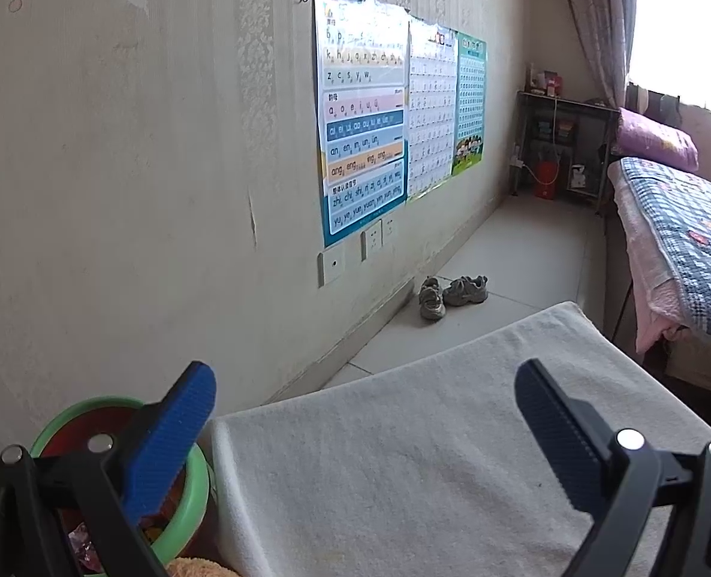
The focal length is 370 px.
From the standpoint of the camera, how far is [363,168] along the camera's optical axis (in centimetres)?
89.6

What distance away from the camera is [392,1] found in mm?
750

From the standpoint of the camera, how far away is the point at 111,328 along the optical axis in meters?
0.476

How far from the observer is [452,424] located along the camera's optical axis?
383 mm

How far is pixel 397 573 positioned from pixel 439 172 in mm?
1267

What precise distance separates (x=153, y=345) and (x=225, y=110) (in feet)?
1.337

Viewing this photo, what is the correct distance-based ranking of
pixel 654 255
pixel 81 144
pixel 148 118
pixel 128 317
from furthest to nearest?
1. pixel 654 255
2. pixel 128 317
3. pixel 148 118
4. pixel 81 144

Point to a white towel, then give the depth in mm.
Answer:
(416, 470), 337 mm

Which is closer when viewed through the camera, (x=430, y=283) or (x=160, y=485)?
(x=160, y=485)

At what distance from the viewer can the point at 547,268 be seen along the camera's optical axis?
4.998 ft

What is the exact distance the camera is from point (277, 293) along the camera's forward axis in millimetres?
781

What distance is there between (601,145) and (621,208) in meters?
1.296

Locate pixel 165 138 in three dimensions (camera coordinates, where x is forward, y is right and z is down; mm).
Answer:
(459, -282, -214)

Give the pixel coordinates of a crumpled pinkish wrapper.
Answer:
[86, 546]

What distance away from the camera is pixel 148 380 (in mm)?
558

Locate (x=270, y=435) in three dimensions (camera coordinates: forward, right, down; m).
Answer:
(0.375, -0.093, 0.162)

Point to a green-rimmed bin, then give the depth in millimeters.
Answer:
(190,505), 259 millimeters

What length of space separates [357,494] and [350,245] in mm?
716

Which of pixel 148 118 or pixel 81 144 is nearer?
pixel 81 144

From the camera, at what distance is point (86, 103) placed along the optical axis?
33.7 cm
